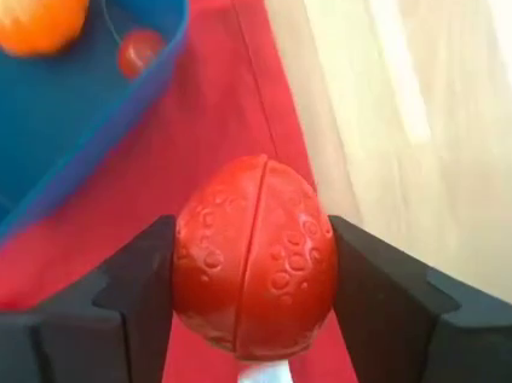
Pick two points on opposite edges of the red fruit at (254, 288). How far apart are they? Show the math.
Real size ≈ 5.0 cm
Opposite edges: (254, 156), (254, 361)
Size in pixels = 361 - 156 = 205 px
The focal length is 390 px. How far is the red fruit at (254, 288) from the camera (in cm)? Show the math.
Depth = focal length * real size / size in pixels = 390 * 5.0 / 205 = 9.5 cm
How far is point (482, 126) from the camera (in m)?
0.20
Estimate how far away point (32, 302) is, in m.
0.19
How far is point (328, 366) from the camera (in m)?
0.19
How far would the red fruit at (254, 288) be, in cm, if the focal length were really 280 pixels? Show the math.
Depth = focal length * real size / size in pixels = 280 * 5.0 / 205 = 6.8 cm
